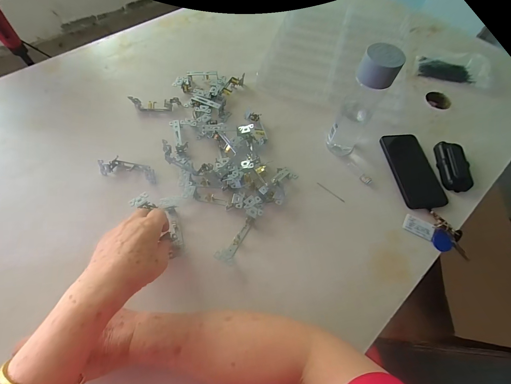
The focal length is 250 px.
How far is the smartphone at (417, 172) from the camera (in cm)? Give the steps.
Edge pixels: (392, 135), (430, 210)
True size parallel to the image plane: about 16.3 cm
Apparent size = sqrt((430 - 392)^2 + (210 - 135)^2) = 84 px
Depth = focal length * true size / apparent size = 250 * 16.3 / 84 = 48.5 cm
